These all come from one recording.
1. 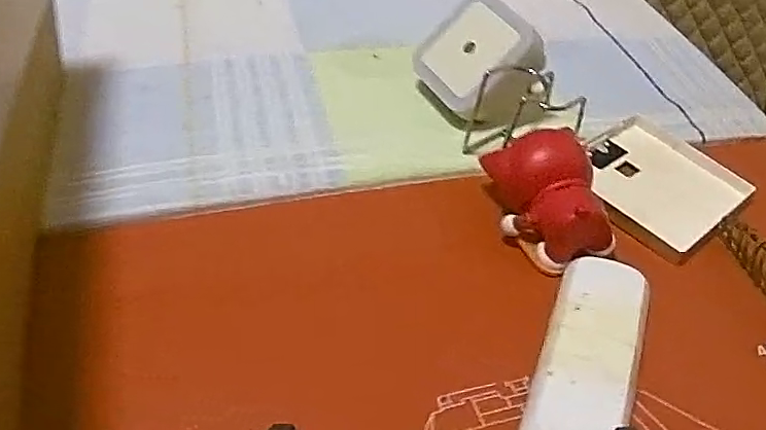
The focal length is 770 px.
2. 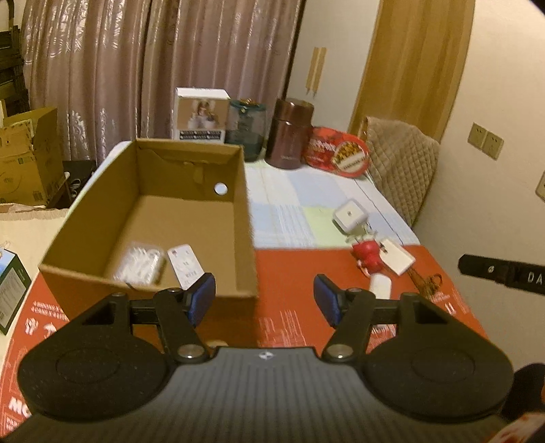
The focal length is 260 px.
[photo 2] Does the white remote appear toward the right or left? Left.
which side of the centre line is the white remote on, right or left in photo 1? Right.
